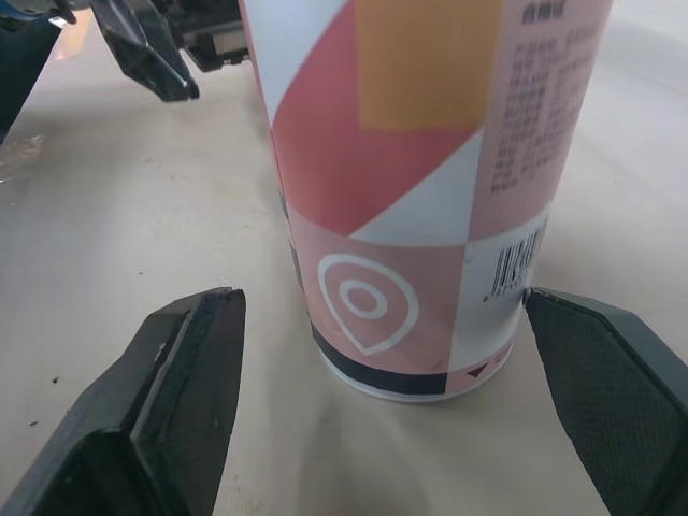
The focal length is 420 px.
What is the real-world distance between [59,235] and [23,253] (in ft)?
0.044

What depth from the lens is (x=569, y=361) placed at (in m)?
0.082

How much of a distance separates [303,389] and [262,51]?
80 mm

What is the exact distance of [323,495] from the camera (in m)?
0.090

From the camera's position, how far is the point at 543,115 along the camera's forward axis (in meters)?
0.065

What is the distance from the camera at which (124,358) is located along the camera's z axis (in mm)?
64

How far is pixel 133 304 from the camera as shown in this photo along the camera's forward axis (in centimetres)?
13.5

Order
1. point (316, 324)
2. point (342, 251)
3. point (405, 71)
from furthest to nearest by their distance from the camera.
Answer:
point (316, 324) → point (342, 251) → point (405, 71)

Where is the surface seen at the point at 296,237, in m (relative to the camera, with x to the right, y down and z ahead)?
(-0.011, -0.005, 0.091)

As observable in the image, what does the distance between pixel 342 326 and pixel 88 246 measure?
0.385 feet

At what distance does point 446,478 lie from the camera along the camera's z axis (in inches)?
3.60

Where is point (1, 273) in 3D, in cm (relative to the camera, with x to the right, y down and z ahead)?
(-12.4, 0.5, 14.9)

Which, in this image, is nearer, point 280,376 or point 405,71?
point 405,71

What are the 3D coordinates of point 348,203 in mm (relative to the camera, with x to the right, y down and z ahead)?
(0, -9, 72)

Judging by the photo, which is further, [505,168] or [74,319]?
[74,319]

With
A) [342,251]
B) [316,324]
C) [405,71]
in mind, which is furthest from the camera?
[316,324]

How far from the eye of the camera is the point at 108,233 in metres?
0.163

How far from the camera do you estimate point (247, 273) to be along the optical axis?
143 millimetres

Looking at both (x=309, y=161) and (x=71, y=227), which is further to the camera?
(x=71, y=227)

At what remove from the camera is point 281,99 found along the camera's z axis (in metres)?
0.068

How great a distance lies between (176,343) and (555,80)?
71 mm

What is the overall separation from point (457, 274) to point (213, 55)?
0.155 meters
